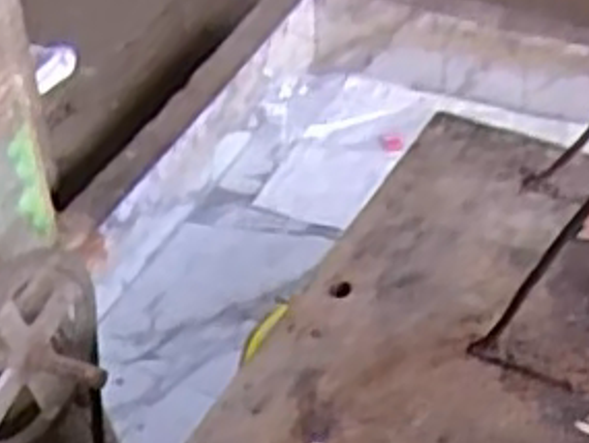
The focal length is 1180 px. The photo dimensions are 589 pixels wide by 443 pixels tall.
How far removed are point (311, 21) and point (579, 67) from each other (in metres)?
0.57

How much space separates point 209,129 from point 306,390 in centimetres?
148.5

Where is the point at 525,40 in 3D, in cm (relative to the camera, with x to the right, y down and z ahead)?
(47.5, -37.0, 242.8)

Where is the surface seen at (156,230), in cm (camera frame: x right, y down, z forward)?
(-25.5, 1.8, 218.9)

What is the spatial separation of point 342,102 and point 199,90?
333 mm

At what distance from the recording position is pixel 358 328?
93.0 centimetres

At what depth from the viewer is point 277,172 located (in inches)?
93.99

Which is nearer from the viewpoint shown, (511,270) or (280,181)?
(511,270)

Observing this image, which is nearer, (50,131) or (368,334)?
(368,334)

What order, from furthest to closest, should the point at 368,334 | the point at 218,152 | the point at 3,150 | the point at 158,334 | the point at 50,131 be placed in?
the point at 50,131 > the point at 218,152 > the point at 158,334 > the point at 3,150 > the point at 368,334

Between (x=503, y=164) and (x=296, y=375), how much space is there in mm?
295

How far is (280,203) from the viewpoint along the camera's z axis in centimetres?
235.5

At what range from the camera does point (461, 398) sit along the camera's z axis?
856mm

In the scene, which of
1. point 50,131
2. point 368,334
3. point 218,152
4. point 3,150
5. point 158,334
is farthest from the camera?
point 50,131

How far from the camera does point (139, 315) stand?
7.002ft

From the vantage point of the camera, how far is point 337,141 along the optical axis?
2456 mm

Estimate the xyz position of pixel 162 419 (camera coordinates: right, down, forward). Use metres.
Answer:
(-0.220, 0.329, 1.962)

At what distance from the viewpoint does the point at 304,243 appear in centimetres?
231.6

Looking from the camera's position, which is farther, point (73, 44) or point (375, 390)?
point (73, 44)

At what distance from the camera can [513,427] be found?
83.6cm

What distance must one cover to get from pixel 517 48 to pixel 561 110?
158 millimetres

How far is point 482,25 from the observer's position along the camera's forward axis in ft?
7.98

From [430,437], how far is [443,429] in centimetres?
1.1
